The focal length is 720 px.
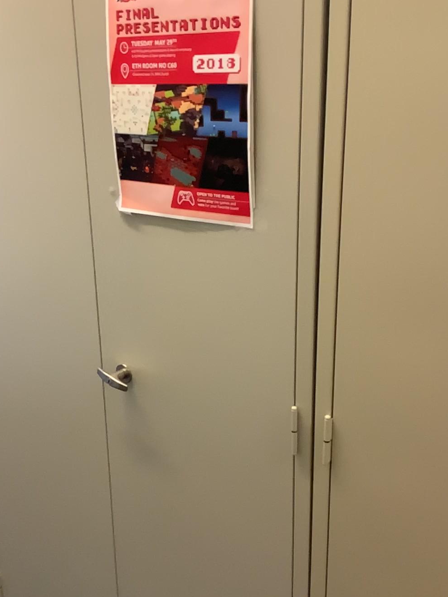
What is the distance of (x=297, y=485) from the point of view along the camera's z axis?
1281 mm

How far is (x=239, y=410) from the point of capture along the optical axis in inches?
51.9

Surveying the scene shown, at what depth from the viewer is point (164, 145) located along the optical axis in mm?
1230

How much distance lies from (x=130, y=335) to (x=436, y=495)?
64 centimetres

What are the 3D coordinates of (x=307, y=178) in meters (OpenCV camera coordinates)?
(0.13, -0.18, 1.11)

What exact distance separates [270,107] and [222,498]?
2.45ft

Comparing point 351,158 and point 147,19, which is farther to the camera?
point 147,19

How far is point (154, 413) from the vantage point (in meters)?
1.46

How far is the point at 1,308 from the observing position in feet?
5.51

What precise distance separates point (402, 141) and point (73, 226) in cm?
72

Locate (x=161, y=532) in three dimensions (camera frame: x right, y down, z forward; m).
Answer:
(-0.14, 0.50, 1.55)

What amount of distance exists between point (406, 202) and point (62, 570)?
4.38 ft

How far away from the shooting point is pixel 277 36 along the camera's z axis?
1.07 m

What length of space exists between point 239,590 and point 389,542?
386mm

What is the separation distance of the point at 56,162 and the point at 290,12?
1.96ft

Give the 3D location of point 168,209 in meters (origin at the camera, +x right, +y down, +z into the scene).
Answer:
(-0.10, -0.16, 1.28)

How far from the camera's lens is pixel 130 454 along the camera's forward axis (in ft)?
5.05

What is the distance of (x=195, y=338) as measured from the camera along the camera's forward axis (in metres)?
1.34

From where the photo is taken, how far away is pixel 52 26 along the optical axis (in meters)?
1.33
